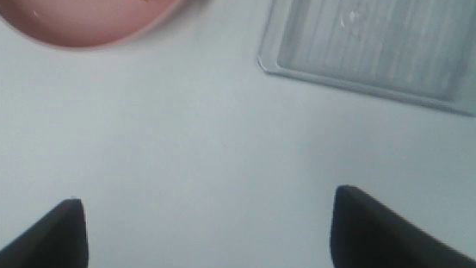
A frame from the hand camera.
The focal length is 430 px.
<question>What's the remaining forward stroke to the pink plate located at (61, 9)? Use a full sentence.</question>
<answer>To be level with the pink plate located at (61, 9), the gripper must still advance 0.248 meters.</answer>
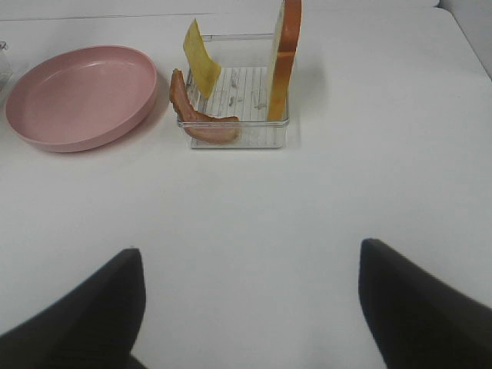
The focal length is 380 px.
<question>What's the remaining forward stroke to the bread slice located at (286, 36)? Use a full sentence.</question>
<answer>To be level with the bread slice located at (286, 36), the gripper must still advance 0.338 meters.</answer>
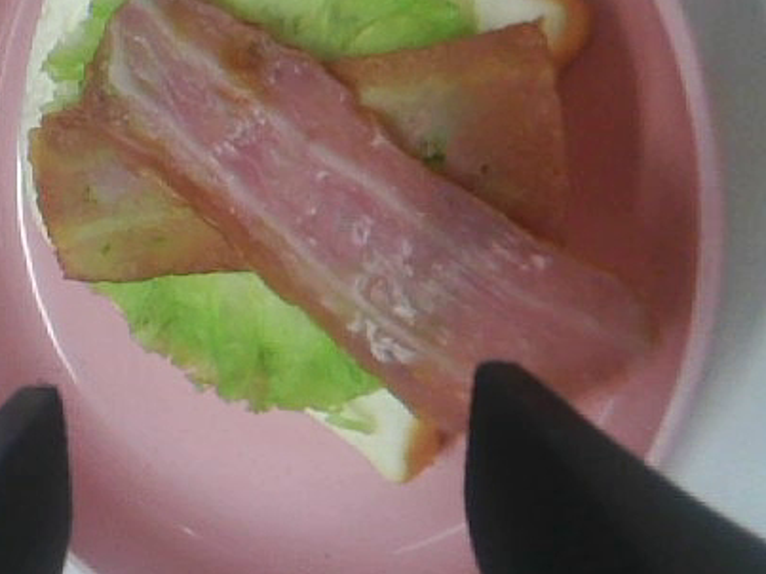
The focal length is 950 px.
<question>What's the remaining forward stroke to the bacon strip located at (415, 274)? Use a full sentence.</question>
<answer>To be level with the bacon strip located at (415, 274), the gripper must still advance 0.068 meters.</answer>
